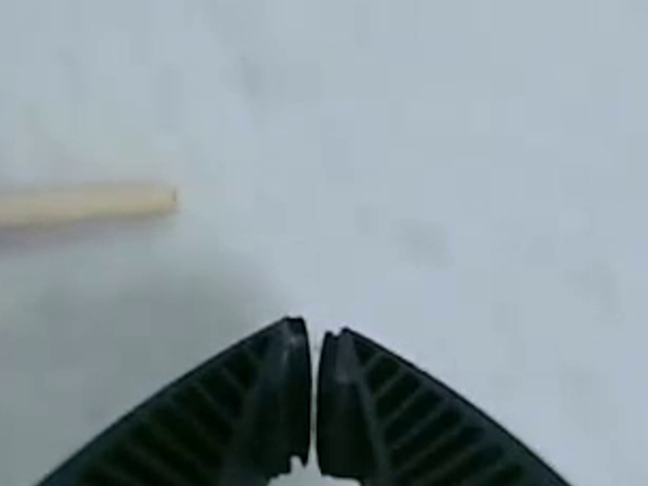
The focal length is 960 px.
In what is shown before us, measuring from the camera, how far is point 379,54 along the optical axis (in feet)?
0.494

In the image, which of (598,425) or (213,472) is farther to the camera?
(598,425)

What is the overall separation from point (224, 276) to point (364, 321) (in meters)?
0.024

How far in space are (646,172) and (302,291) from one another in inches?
2.30

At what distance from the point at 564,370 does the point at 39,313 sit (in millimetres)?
85

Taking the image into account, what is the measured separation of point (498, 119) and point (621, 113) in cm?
2.0

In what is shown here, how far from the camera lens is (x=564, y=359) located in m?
0.154

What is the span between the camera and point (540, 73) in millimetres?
149

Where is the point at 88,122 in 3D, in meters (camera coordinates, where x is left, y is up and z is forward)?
(0.037, 0.019, 0.154)

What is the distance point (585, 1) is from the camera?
0.485ft

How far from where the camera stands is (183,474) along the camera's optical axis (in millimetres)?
103

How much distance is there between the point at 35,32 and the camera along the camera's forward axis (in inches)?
6.04

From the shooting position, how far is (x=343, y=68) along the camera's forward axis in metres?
0.151

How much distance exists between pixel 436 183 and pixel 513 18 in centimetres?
2.9

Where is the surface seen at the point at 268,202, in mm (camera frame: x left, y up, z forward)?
(9, 6, 154)

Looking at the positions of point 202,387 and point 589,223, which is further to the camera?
point 589,223

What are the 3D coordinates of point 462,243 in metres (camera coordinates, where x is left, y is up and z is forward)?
(-0.022, 0.000, 0.153)

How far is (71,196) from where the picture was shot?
15.5cm

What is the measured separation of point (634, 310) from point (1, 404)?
0.340ft

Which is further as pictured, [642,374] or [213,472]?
[642,374]

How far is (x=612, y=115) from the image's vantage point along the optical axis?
0.149 metres
